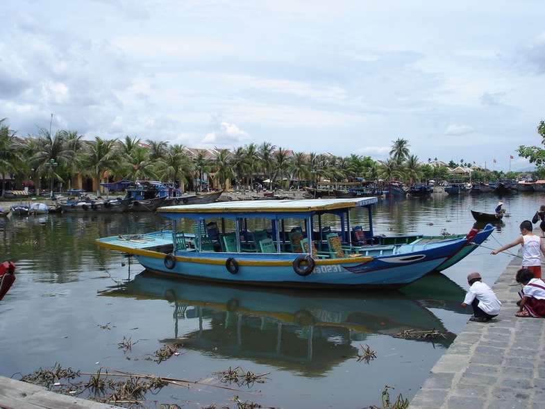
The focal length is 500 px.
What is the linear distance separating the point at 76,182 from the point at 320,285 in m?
52.3

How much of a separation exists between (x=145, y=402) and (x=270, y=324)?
408cm

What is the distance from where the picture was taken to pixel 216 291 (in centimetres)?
1323

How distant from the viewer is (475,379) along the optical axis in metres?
5.68

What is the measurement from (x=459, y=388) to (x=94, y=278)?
12211 mm

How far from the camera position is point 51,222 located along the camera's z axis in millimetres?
32250

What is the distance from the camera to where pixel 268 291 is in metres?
12.8

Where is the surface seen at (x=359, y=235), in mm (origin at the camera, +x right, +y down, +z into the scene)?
(2543, 908, 14531)

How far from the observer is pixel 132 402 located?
6.62 meters

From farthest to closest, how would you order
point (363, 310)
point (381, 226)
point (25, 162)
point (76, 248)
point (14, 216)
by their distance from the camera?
1. point (25, 162)
2. point (14, 216)
3. point (381, 226)
4. point (76, 248)
5. point (363, 310)

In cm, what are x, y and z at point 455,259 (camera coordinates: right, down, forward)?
(488, 146, 1330)

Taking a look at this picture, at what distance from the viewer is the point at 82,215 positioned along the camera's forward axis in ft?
125

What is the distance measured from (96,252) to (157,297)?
835 centimetres

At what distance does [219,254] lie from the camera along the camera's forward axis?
516 inches

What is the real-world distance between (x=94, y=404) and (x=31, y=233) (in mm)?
23436

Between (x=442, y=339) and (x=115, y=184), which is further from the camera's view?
(x=115, y=184)

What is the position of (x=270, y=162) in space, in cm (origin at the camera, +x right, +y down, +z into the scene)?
(-27, -541, 6381)

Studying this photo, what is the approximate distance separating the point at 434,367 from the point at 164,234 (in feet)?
42.4

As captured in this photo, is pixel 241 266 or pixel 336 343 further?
pixel 241 266

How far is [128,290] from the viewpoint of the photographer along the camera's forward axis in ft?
45.1

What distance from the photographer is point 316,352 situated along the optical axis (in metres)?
8.78

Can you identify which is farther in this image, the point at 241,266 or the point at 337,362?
the point at 241,266

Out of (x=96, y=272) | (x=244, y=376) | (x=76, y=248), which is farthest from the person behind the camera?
(x=76, y=248)
